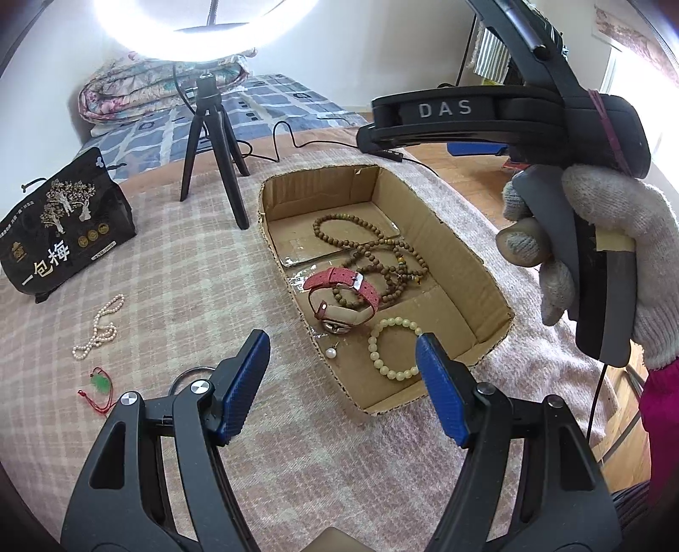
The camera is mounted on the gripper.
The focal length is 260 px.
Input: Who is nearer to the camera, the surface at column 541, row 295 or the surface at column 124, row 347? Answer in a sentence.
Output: It's the surface at column 124, row 347.
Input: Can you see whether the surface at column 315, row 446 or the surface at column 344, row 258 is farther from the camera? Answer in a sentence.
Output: It's the surface at column 344, row 258.
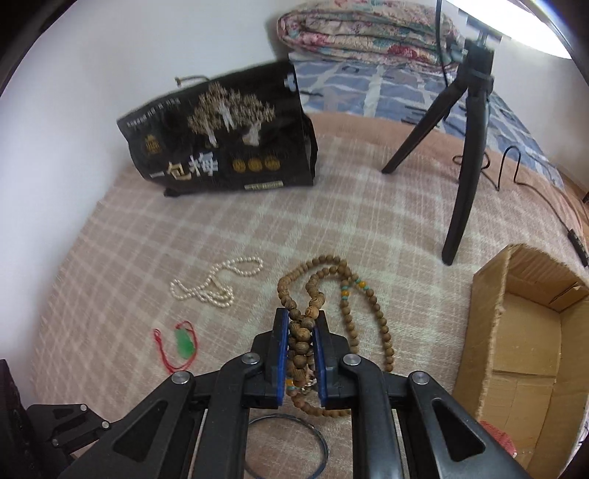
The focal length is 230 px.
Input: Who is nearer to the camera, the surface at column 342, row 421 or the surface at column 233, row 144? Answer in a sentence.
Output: It's the surface at column 342, row 421.
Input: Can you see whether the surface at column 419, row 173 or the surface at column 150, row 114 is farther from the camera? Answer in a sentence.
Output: It's the surface at column 419, row 173.
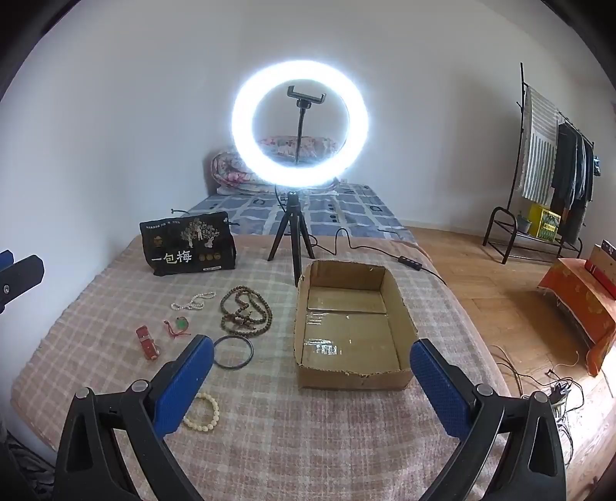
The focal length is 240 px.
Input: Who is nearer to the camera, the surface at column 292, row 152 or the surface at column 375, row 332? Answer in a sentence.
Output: It's the surface at column 375, row 332.
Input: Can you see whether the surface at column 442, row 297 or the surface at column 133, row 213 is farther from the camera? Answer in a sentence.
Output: It's the surface at column 133, row 213.
